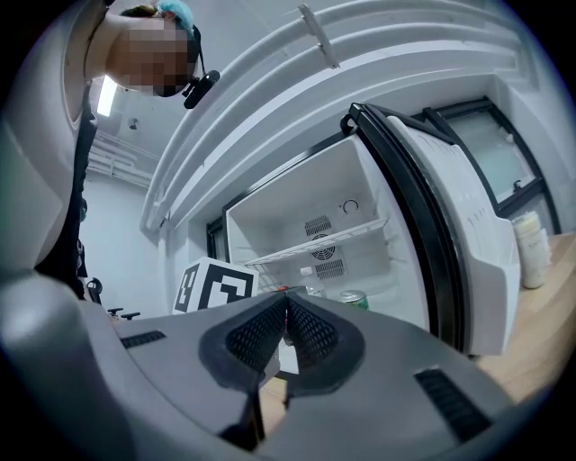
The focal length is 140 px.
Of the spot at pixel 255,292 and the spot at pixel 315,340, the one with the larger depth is the spot at pixel 255,292.
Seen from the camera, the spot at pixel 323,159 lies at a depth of 25.4 cm.
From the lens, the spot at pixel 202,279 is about 10.9 cm away.
